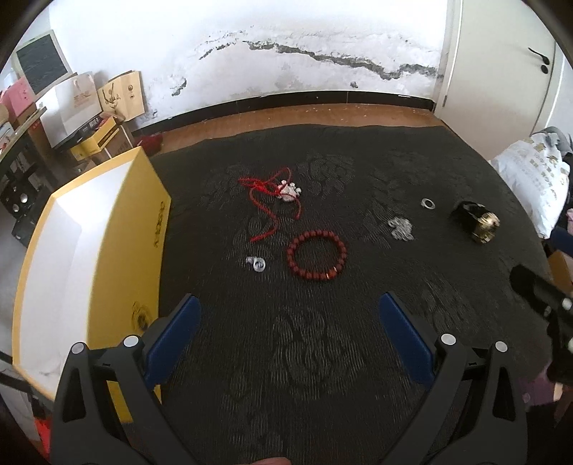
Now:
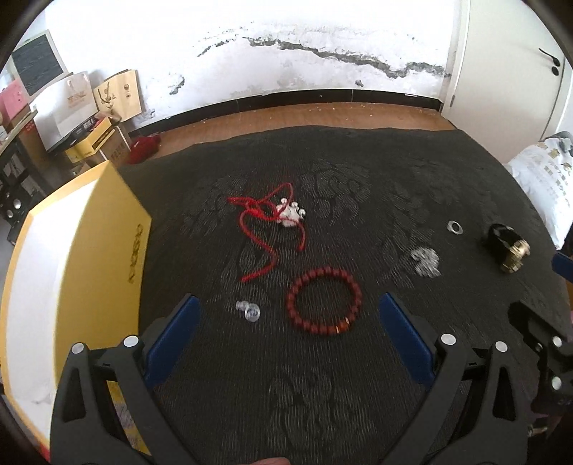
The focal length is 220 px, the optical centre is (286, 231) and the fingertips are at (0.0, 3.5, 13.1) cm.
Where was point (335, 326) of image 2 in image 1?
[325, 273]
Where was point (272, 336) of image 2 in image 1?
[275, 282]
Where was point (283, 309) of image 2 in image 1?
[284, 262]
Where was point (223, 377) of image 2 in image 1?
[234, 319]
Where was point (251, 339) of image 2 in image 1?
[258, 286]
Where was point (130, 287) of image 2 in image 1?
[155, 251]
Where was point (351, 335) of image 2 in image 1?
[338, 281]
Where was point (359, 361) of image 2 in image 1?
[346, 302]
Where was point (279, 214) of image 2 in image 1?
[280, 191]
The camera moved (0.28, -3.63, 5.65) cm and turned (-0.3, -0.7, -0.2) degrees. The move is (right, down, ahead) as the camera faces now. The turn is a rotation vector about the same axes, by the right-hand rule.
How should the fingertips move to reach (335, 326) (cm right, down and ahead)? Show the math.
Match in image 1: (325, 273)
Lens distortion: too large to triangulate
Depth ≈ 17.0 cm
Right of the camera ≈ 4.1 cm
Down from the camera ≈ 8.0 cm
Offset = (right, down, depth) − fingertips = (4.1, 8.0, 17.0) − (0.0, 3.5, 13.1) = (4.1, 4.5, 3.9) cm
Between the fingers? no
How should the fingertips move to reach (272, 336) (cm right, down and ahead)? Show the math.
Match in image 1: (275, 282)
Lens distortion: too large to triangulate
Depth ≈ 17.2 cm
Right of the camera ≈ -1.2 cm
Down from the camera ≈ 9.0 cm
Offset = (right, down, depth) − fingertips = (-1.2, 9.0, 17.2) − (0.0, 3.5, 13.1) = (-1.2, 5.5, 4.1) cm
Between the fingers? no
